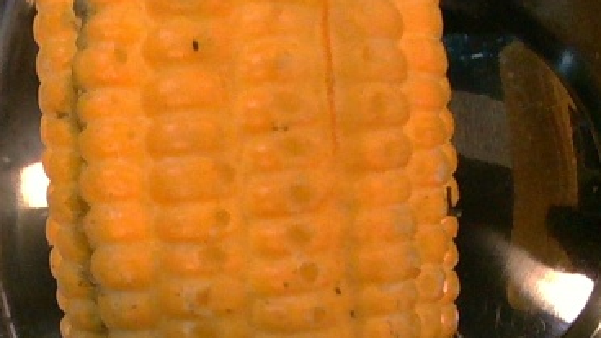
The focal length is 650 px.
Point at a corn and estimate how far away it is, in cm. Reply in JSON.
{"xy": [247, 123], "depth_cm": 6.0}
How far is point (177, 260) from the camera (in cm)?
6.2
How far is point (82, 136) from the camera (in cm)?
6.5
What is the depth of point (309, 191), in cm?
6.1
